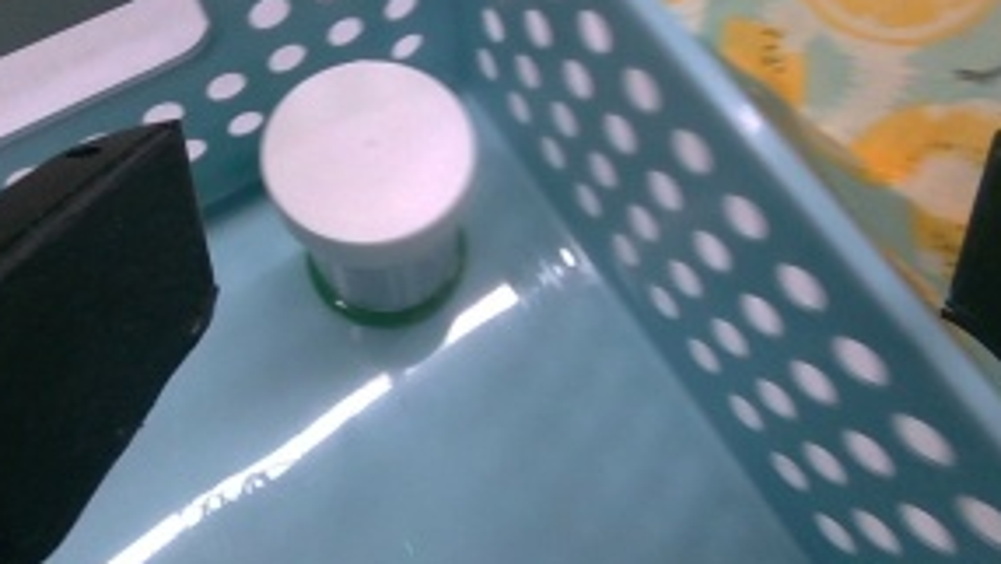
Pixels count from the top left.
required jaw opening for the small white-lidded jar at pixel (x=372, y=176) - 38 millimeters.
camera-to-small white-lidded jar at pixel (x=372, y=176) distance - 144 millimeters.
